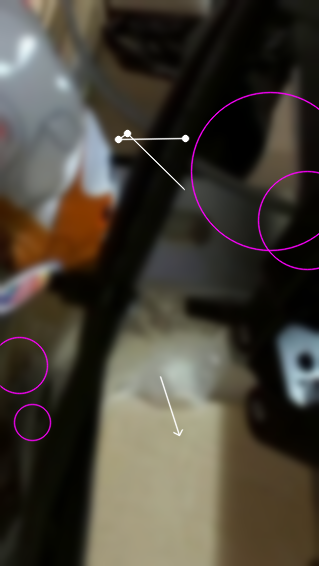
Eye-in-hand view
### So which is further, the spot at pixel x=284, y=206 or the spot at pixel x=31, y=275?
The spot at pixel x=284, y=206

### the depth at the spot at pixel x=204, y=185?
~243 mm

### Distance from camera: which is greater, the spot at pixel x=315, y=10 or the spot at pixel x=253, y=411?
The spot at pixel x=253, y=411

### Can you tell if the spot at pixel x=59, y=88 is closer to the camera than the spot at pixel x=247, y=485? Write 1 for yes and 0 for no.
1

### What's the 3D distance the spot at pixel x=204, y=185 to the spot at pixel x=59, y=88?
~137 mm

